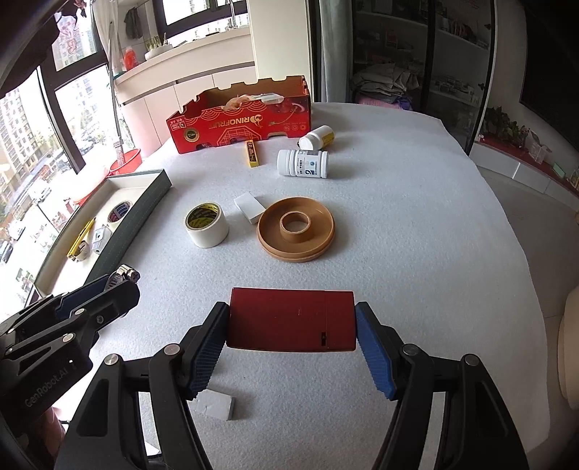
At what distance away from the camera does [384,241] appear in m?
0.232

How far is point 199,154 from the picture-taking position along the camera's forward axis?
15.58 inches

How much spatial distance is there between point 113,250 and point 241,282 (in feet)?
0.630

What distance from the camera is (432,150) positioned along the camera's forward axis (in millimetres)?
357

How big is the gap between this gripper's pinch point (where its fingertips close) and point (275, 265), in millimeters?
99

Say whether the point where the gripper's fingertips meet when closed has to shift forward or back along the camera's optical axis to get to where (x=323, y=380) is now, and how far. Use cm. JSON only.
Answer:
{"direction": "forward", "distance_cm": 2.5}

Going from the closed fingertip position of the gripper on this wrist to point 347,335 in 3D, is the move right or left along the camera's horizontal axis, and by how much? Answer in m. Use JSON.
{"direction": "right", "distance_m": 0.027}

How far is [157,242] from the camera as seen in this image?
258mm

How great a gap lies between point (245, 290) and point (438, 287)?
0.629 feet

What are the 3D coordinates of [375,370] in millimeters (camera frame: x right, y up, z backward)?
(34, -51, -77)

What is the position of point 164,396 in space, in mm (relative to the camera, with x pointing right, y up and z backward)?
(-39, -46, -49)

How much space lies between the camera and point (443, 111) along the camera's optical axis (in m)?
1.003

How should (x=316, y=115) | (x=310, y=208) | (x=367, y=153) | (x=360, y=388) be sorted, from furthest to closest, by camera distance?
(x=316, y=115) > (x=367, y=153) > (x=310, y=208) > (x=360, y=388)

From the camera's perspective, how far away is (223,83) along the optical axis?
937 mm

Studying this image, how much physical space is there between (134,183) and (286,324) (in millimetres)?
413

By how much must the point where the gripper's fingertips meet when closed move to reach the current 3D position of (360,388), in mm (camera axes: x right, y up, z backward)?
(54, -76, -17)

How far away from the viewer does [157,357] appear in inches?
2.57

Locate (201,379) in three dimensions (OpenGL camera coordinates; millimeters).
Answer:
(-35, -51, -70)

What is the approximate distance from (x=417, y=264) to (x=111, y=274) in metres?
0.285

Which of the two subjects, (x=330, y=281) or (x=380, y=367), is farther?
(x=330, y=281)

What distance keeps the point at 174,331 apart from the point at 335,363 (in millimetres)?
152

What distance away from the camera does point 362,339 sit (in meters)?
0.098

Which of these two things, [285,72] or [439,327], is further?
[285,72]

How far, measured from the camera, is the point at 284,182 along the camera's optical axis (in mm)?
307

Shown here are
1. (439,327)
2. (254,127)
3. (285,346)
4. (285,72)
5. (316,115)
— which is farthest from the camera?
(285,72)
